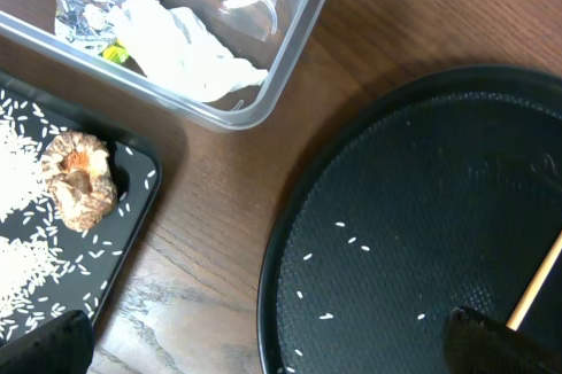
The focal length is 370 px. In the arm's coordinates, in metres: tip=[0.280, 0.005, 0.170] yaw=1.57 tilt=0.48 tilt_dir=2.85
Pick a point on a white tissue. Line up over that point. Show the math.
White tissue: at (189, 64)
Spot straight below the gripper: (232, 243)
Error right in the picture ≈ -0.031 m
Error up in the picture ≈ 0.121 m
Picture right, in the arm's axes = (cos(yaw), sin(yaw)) = (cos(1.57), sin(1.57)) = (0.001, 1.000)
Picture up, in the arm's axes = (-sin(yaw), cos(yaw)) = (-1.000, 0.001)
Move = error right × picture right + error up × picture up = -0.031 × (0.001, 1.000) + 0.121 × (-1.000, 0.001) = (-0.121, -0.031) m
Goal = tip + move = (0.280, 0.005) + (-0.121, -0.031) = (0.159, -0.026) m
Length of the move = √((-0.121)² + (-0.031)²) = 0.125 m
Already lined up (within 0.02 m)? 0.125 ≥ 0.02, so no
